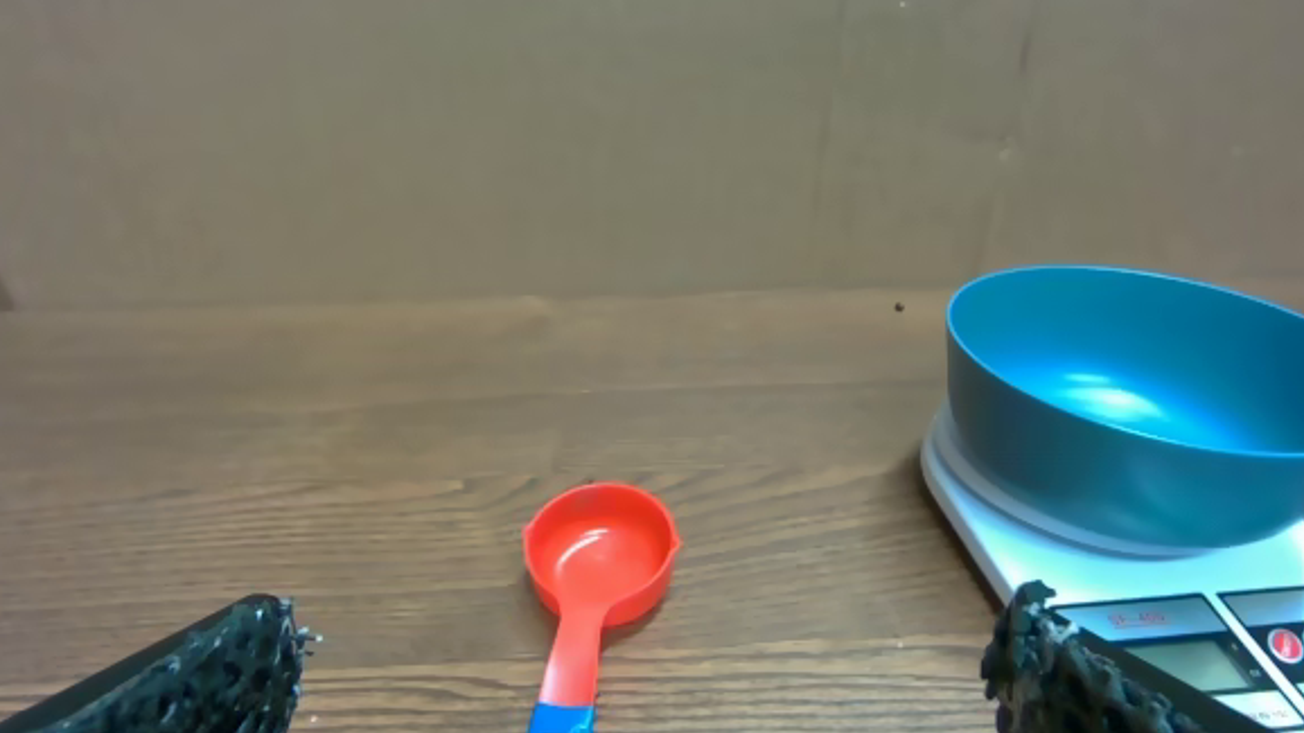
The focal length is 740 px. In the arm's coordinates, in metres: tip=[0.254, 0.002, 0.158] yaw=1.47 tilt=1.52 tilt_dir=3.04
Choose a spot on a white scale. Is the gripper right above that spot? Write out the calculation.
White scale: at (1246, 616)
Going straight down, the gripper lands: below the picture
Error right in the picture ≈ 0.234 m
Error up in the picture ≈ 0.138 m
Picture right, in the arm's axes = (cos(yaw), sin(yaw)) = (cos(1.47), sin(1.47)) = (0.101, 0.995)
Picture up, in the arm's axes = (-sin(yaw), cos(yaw)) = (-0.995, 0.101)
Move = error right × picture right + error up × picture up = 0.234 × (0.101, 0.995) + 0.138 × (-0.995, 0.101) = (-0.114, 0.247) m
Target = tip + move = (0.254, 0.002) + (-0.114, 0.247) = (0.140, 0.249) m
Length of the move = √((-0.114)² + 0.247²) = 0.272 m
Lined up (within 0.02 m)? 0.272 ≥ 0.02, so no
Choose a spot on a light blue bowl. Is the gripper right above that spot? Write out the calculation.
Light blue bowl: at (1160, 402)
Going straight down, the gripper lands: below the picture
Error right in the picture ≈ 0.261 m
Error up in the picture ≈ 0.255 m
Picture right, in the arm's axes = (cos(yaw), sin(yaw)) = (cos(1.47), sin(1.47)) = (0.101, 0.995)
Picture up, in the arm's axes = (-sin(yaw), cos(yaw)) = (-0.995, 0.101)
Move = error right × picture right + error up × picture up = 0.261 × (0.101, 0.995) + 0.255 × (-0.995, 0.101) = (-0.227, 0.285) m
Target = tip + move = (0.254, 0.002) + (-0.227, 0.285) = (0.027, 0.287) m
Length of the move = √((-0.227)² + 0.285²) = 0.364 m
Lined up (within 0.02 m)? 0.364 ≥ 0.02, so no
